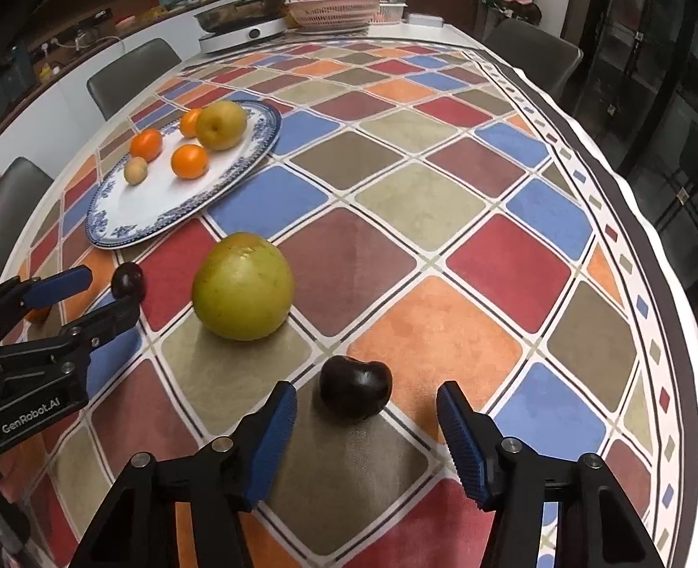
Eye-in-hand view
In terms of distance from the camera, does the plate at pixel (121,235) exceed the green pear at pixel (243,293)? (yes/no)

yes

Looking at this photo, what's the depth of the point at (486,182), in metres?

0.202 m

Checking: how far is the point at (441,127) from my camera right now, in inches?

9.7 in

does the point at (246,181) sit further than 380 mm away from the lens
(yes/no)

no

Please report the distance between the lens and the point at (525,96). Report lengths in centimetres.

31.7 cm

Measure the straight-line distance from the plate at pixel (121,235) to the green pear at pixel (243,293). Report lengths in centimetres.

15.9 cm

